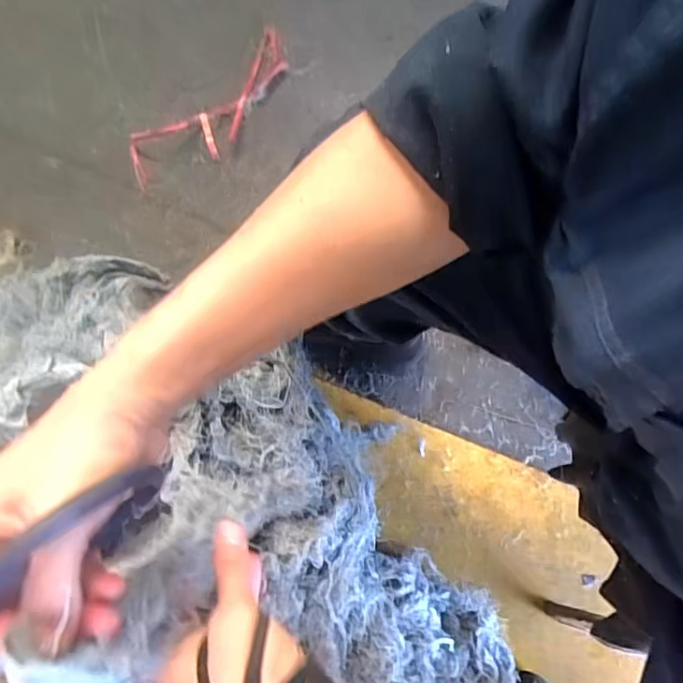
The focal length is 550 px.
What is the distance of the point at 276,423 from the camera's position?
0.646 meters

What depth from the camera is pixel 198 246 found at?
84.8cm

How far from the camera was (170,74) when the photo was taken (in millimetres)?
956

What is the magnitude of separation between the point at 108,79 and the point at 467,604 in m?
1.010

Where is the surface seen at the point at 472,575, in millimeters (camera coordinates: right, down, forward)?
(175, 315, 741)

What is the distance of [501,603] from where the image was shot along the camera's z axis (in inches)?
28.83

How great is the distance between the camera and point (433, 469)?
77.1 centimetres

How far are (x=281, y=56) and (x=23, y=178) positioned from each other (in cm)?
46.1

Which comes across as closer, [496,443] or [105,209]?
[496,443]

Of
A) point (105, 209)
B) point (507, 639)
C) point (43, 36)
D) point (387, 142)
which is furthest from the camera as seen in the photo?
point (43, 36)

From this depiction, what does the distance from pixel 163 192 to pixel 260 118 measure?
0.661 ft

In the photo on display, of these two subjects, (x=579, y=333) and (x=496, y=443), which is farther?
(x=496, y=443)

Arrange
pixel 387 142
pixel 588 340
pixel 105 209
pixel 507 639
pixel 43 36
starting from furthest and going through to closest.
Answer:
pixel 43 36
pixel 105 209
pixel 507 639
pixel 387 142
pixel 588 340

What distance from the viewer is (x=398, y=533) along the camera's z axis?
2.436 ft

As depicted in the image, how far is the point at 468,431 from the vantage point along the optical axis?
30.87 inches

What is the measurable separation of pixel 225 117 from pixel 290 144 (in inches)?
4.45

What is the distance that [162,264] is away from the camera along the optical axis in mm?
853

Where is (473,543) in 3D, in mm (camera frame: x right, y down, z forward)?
(180, 274, 747)

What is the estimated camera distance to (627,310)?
21.9 centimetres

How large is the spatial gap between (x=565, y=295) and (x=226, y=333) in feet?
0.530

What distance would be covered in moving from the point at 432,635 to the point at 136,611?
503 mm

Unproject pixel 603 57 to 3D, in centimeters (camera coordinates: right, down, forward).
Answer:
(9.4, -10.2, 19.7)

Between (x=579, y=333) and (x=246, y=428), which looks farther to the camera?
(x=246, y=428)
